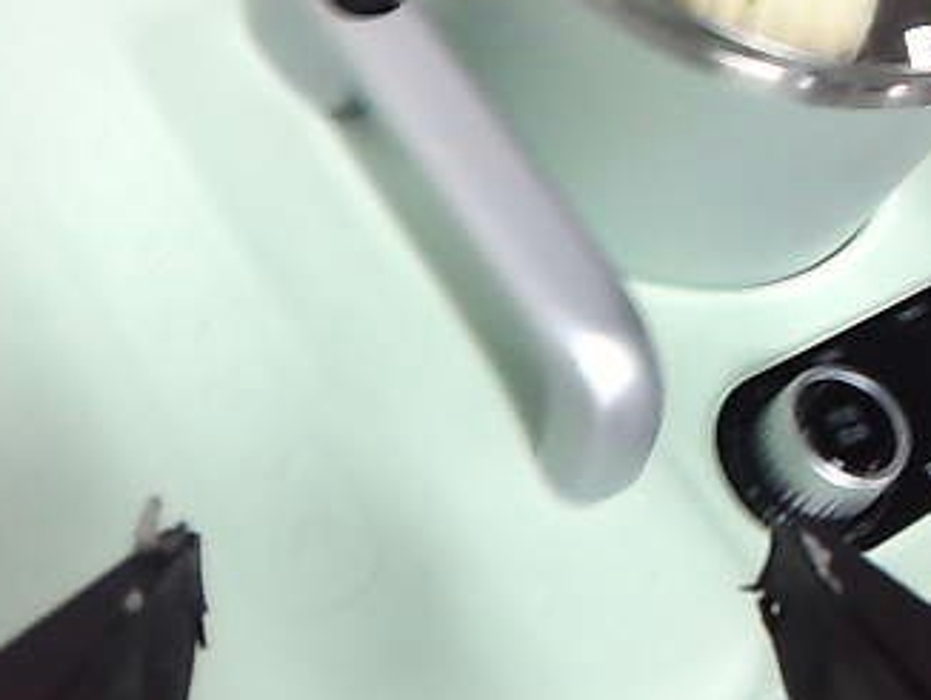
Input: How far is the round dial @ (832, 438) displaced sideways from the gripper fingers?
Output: 8cm to the right.
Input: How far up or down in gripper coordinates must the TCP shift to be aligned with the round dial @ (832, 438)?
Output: 8cm down.
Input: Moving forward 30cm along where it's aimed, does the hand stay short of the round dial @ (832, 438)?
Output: No.
